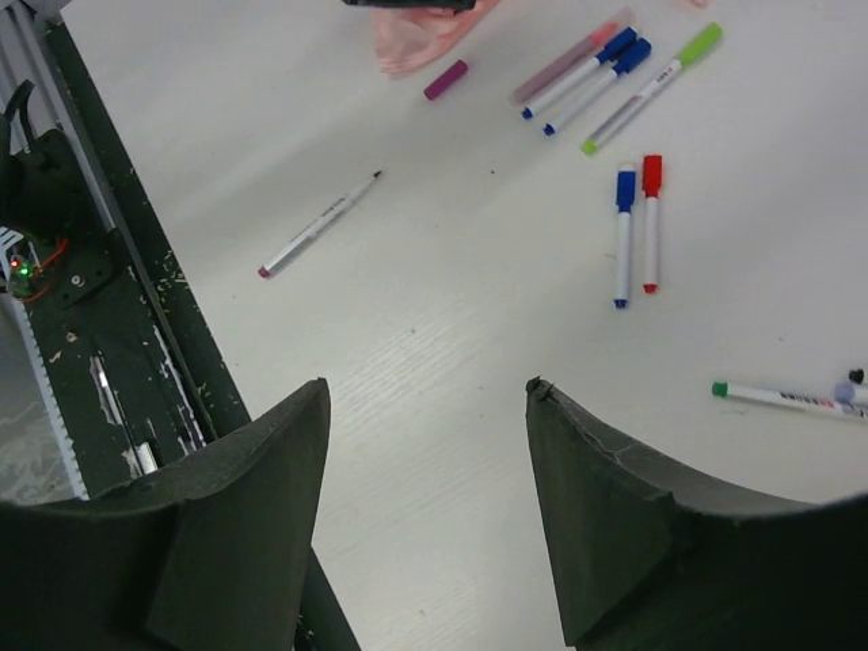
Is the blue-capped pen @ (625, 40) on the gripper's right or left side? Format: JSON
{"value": "right"}

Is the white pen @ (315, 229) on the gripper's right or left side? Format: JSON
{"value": "left"}

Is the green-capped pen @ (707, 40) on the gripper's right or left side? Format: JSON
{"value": "right"}

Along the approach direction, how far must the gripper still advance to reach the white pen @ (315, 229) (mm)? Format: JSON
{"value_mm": 270}

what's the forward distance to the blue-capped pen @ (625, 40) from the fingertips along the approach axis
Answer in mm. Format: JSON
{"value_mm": 359}

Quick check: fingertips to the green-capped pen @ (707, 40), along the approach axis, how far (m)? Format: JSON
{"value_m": 0.346}

